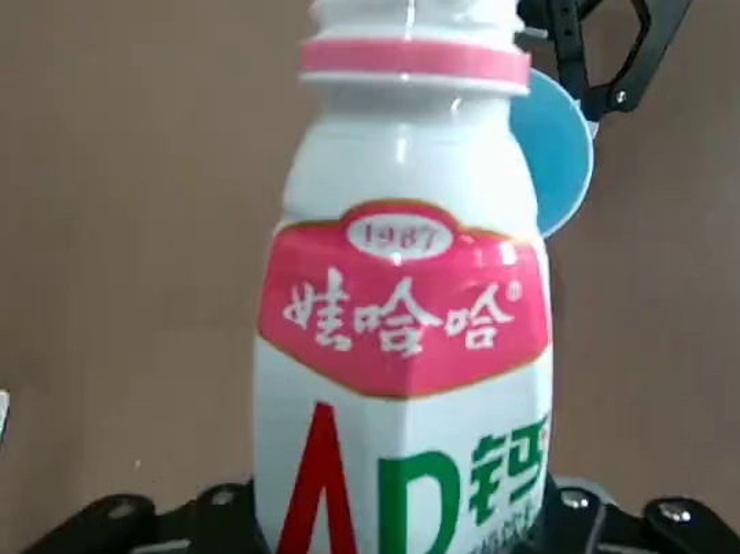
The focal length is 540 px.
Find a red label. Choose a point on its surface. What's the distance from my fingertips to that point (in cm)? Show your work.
Where the fingertips would meet: pixel (412, 443), depth ≈ 15.6 cm
Red label: pixel (402, 303), depth ≈ 7.5 cm
Forward = object depth - fingertip depth = 7.5 - 15.6 = -8.1 cm
Right of the fingertips ≈ 0.3 cm
Down from the fingertips ≈ -4.6 cm
Distance = √(forward² + right² + down²) = √((-8.1)² + 0.3² + (-4.6)²) = 9.3 cm
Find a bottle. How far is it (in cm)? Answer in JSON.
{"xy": [402, 342], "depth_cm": 7.5}
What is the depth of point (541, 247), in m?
0.097
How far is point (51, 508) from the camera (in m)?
0.241
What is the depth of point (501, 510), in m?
0.092
